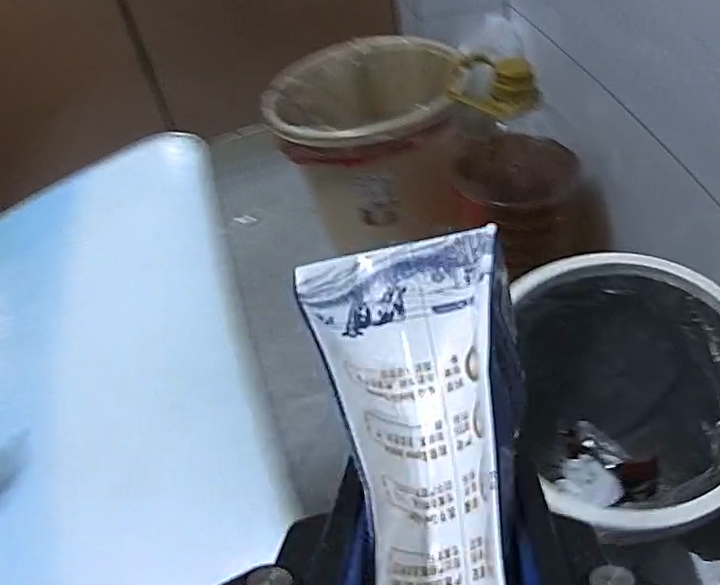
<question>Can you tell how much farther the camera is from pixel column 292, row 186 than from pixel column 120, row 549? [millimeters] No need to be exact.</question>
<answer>Roughly 891 mm.</answer>
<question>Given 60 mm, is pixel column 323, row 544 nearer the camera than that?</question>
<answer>No.</answer>
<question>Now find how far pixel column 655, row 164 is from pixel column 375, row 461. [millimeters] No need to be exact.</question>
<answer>Roughly 539 mm.</answer>
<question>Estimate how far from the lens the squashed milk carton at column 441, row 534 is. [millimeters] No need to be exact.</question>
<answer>Roughly 97 mm.</answer>
